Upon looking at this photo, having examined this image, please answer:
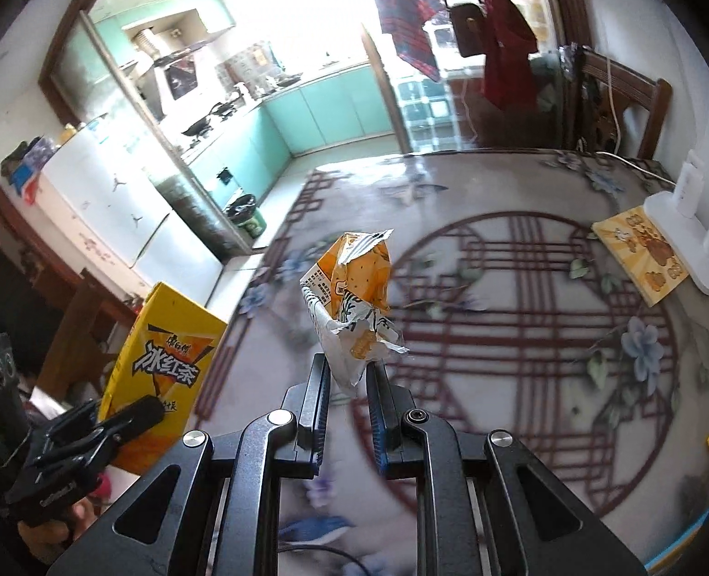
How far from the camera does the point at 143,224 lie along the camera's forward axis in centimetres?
128.0

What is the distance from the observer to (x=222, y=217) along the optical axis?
166.2 centimetres

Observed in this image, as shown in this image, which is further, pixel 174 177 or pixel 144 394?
pixel 174 177

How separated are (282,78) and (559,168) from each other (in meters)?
2.634

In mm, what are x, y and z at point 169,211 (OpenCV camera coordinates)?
(-1163, -485, 1452)

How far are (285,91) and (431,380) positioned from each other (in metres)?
2.687

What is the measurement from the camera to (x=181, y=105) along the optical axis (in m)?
1.791

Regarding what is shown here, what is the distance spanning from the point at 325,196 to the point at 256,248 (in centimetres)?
150.9

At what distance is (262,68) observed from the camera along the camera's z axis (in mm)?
2241

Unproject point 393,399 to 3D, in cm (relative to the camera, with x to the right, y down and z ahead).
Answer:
(1.3, 3.7, 8.7)

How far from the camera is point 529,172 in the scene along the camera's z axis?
409mm

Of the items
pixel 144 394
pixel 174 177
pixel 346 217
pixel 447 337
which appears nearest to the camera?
pixel 144 394

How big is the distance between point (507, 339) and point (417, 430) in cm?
25.3

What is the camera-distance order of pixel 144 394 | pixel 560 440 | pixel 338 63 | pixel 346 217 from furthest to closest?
pixel 338 63, pixel 346 217, pixel 560 440, pixel 144 394

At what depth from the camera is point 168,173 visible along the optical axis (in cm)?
140.6

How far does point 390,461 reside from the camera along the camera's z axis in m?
0.062

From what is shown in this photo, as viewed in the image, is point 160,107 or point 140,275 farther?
point 160,107

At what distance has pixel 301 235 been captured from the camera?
0.506 metres

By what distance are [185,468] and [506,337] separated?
0.307 m

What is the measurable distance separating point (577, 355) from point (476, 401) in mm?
127

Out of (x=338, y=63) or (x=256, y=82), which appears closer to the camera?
(x=338, y=63)

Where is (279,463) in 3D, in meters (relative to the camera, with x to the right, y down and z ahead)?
(-0.020, 0.047, 0.063)

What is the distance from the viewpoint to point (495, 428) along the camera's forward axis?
225 millimetres
